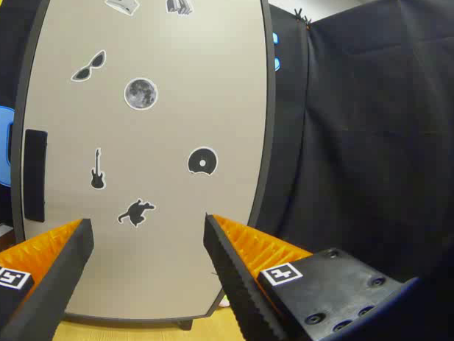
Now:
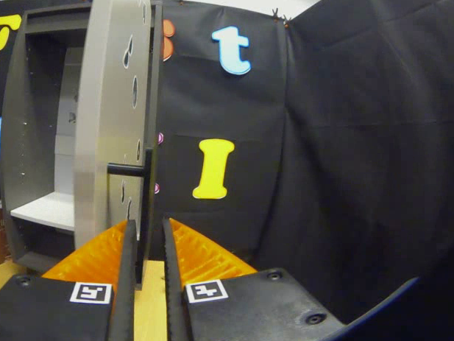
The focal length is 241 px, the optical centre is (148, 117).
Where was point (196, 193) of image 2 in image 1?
hidden
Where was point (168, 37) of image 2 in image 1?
hidden
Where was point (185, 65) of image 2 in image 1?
hidden
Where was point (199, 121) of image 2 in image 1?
hidden
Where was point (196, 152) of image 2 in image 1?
hidden
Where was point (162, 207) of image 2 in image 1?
hidden
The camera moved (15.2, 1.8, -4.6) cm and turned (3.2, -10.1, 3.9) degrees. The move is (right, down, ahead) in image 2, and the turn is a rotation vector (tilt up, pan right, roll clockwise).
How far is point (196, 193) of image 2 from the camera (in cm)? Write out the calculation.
Same point in image 1: hidden, so can't triangulate
Depth ~ 98.8 cm
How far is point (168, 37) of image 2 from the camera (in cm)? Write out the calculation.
Same point in image 1: hidden, so can't triangulate
Depth ~ 105.3 cm
